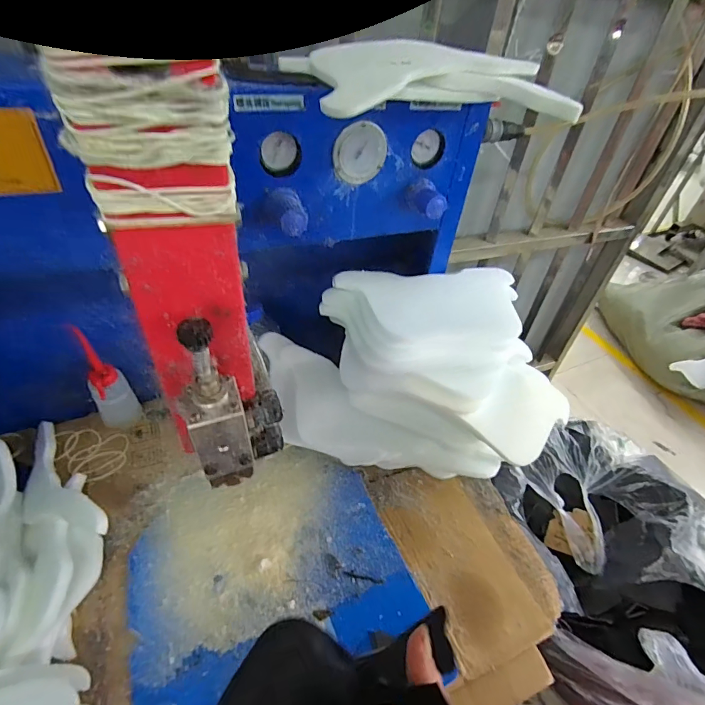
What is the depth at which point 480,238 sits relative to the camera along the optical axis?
753 millimetres

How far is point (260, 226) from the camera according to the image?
42.9 cm

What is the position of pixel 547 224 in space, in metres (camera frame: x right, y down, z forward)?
(0.372, -0.244, 0.792)

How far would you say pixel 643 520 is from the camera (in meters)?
0.72

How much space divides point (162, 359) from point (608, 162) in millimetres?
837

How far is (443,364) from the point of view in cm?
49.2

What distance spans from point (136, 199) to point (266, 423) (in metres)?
0.16

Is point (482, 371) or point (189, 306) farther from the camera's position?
point (482, 371)

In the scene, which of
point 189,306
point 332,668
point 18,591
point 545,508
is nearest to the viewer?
point 189,306

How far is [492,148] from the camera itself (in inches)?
26.35

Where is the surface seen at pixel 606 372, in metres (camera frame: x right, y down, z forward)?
(1.021, 0.082, 1.671)

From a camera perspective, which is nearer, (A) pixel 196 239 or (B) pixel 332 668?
(A) pixel 196 239

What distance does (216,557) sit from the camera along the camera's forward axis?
1.594 feet

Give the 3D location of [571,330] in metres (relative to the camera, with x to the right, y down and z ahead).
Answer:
(0.559, -0.057, 1.064)

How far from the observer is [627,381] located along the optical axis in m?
1.65

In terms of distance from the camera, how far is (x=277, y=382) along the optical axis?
0.57 meters

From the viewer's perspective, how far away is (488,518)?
56.3cm

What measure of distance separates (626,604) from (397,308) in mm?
639

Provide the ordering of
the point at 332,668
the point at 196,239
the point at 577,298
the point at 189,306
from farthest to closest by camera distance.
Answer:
the point at 577,298 → the point at 332,668 → the point at 189,306 → the point at 196,239

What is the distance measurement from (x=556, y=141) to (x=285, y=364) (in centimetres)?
57.1

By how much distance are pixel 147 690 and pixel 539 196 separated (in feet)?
2.90

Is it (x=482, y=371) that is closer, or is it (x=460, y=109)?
(x=460, y=109)

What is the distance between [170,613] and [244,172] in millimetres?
460
